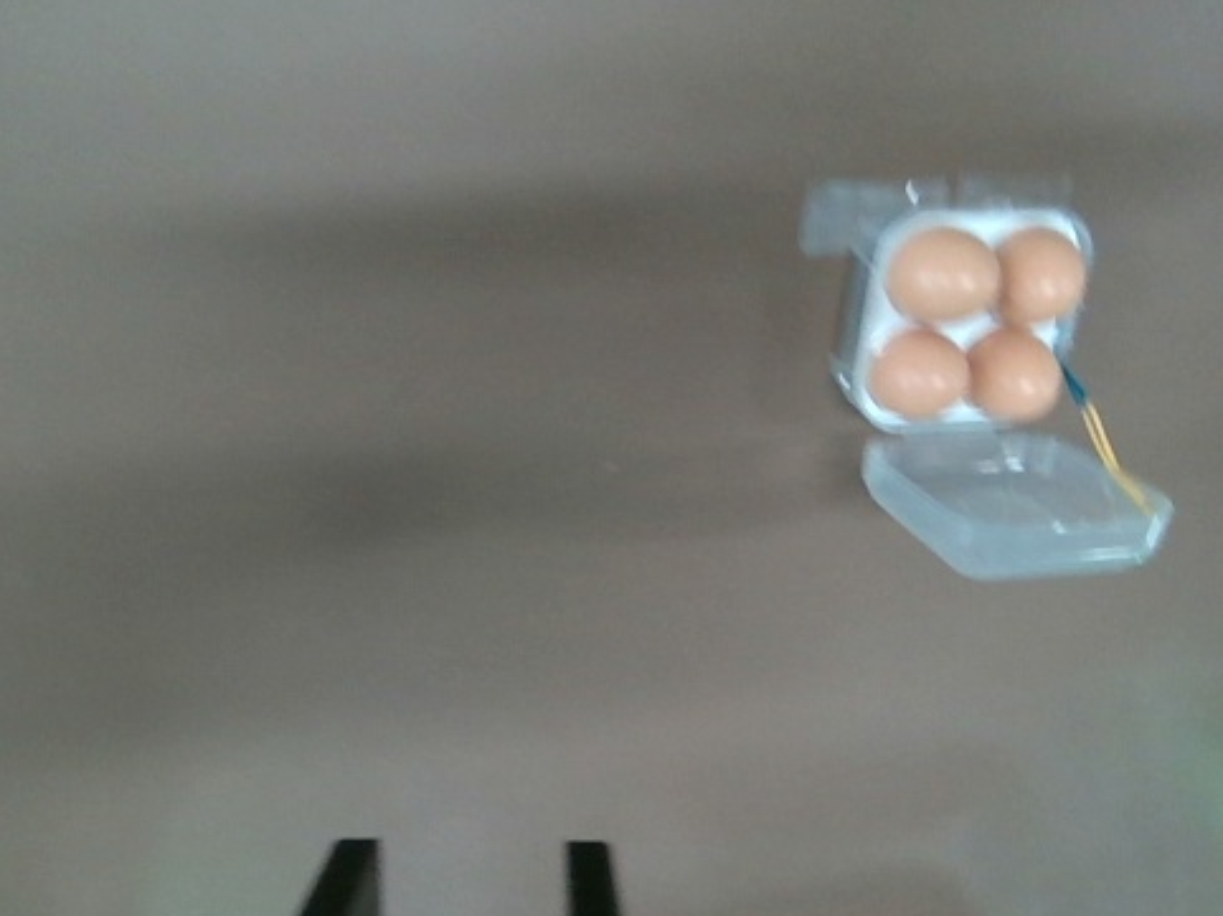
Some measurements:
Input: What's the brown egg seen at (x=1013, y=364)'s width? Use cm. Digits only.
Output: 3.7
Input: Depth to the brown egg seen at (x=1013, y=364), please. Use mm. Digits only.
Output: 427
